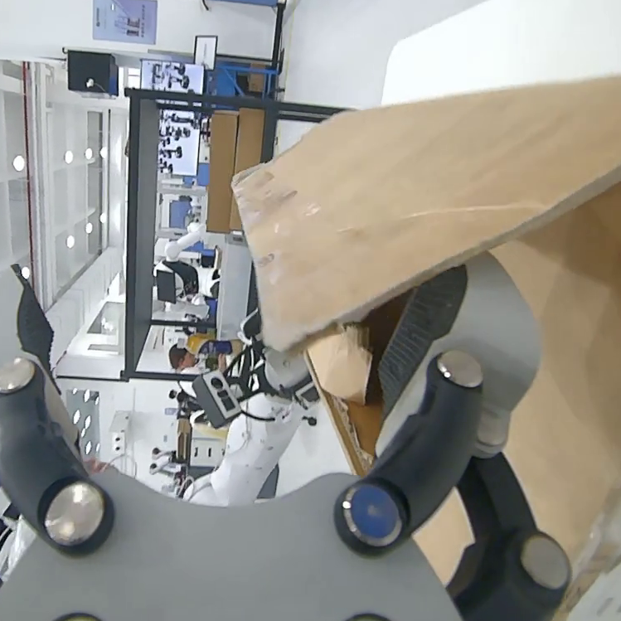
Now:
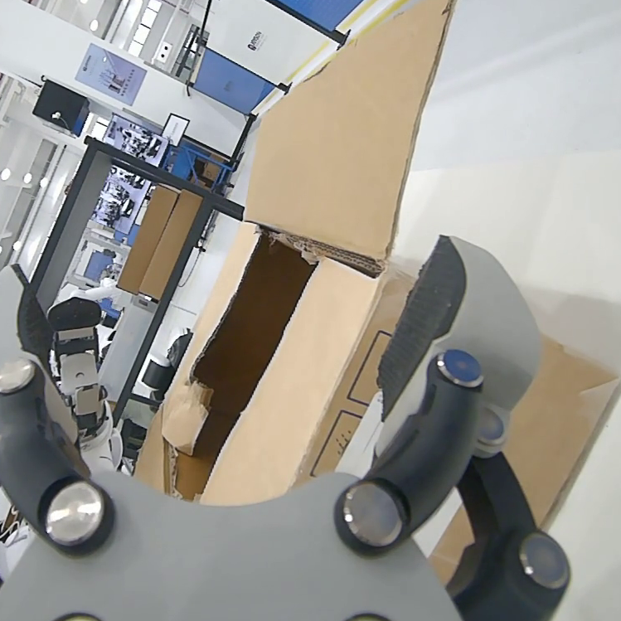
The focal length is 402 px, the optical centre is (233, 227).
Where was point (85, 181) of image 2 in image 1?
[141, 137]
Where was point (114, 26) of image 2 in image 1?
out of view
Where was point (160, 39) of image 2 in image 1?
out of view
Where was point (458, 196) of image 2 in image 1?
out of view
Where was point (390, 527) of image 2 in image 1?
on the gripper
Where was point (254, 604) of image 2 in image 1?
on the gripper
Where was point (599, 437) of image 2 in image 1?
out of view
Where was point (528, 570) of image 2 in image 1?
on the gripper
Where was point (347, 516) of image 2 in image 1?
on the gripper
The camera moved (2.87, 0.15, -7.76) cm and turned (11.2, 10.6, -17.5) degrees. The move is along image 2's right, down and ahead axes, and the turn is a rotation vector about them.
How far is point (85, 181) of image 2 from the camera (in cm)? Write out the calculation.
In image 1: (141, 137)
Lens distortion: small
Without the rotation = (141, 137) rotated by (-11.2, -10.6, 17.5) degrees = (85, 178)
Disparity in y = 178 - 181 = -3 px, too small to triangulate
Depth: about 105.9 cm
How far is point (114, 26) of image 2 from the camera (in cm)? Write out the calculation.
In image 1: out of view, so can't triangulate
Depth: about 563.7 cm
